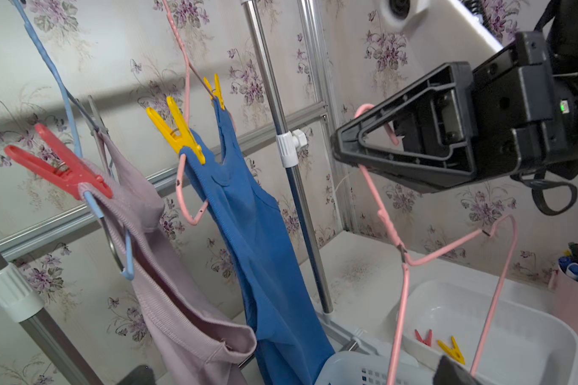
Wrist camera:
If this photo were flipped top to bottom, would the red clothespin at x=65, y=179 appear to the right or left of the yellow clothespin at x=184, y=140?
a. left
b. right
a.
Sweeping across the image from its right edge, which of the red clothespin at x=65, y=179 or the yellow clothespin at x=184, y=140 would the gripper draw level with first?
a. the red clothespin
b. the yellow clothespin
b.
